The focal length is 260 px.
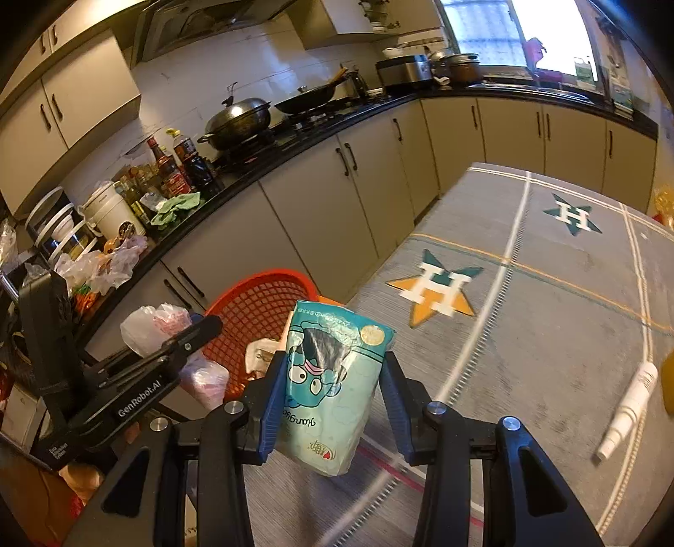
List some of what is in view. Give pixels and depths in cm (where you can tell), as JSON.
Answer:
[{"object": "red mesh basket", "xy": [261, 303]}, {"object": "white bottle", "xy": [632, 404]}, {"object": "grey star-patterned cloth", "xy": [548, 303], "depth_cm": 19.3}]

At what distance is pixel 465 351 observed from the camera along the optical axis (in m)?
0.20

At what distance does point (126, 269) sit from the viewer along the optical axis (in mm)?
533

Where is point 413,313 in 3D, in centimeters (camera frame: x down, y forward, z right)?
(2.3, 24.7, 8.0)

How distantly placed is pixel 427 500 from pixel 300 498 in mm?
168

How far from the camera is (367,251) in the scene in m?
1.25

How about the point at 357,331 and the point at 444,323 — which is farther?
the point at 444,323

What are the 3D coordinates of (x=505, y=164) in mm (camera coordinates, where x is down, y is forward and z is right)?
(-703, 1072, 962)

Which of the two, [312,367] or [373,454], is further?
[373,454]

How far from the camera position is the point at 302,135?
0.86 m

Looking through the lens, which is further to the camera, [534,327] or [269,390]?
[534,327]

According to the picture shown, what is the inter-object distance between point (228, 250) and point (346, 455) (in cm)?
77.2

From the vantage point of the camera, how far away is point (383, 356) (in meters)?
0.11

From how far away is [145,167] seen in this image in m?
0.75

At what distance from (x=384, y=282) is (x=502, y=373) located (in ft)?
0.53

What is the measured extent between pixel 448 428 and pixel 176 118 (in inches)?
53.92

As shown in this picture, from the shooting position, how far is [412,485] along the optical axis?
0.467 ft

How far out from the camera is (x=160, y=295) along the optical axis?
64.3cm
